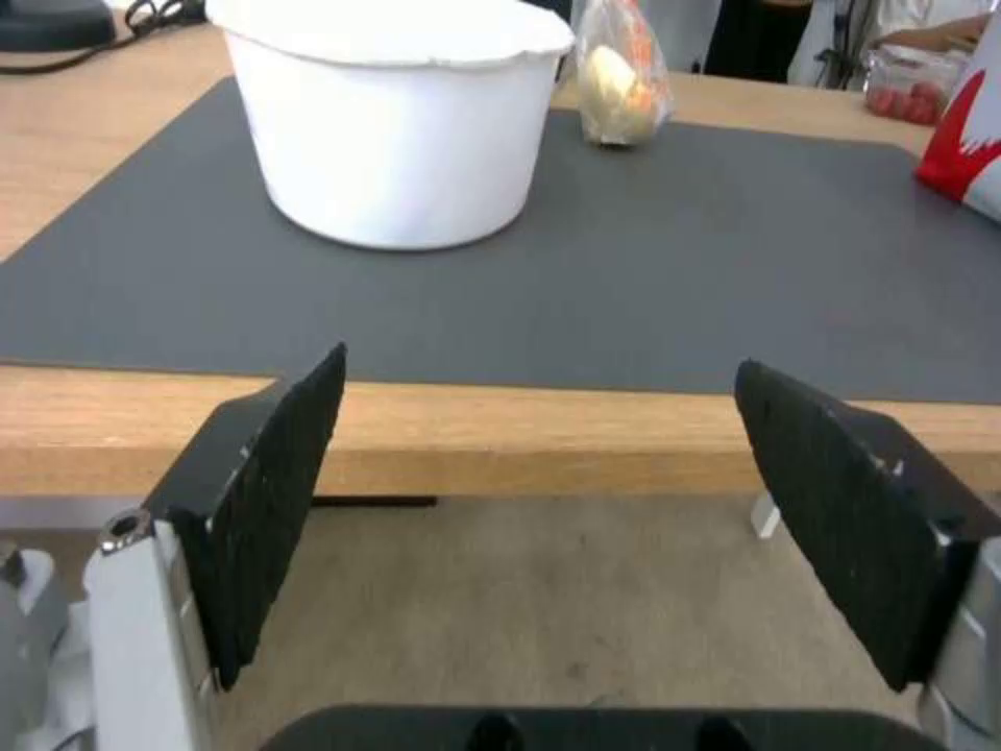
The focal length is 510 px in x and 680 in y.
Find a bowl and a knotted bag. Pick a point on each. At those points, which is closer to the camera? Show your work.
Bowl: pixel (397, 116), depth ≈ 26.1 cm
Knotted bag: pixel (620, 78), depth ≈ 45.5 cm
Compare the depths: 26.1 < 45.5
Closer to the camera: bowl
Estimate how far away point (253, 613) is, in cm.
8.8
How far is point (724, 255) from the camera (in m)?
0.36
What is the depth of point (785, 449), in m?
0.11
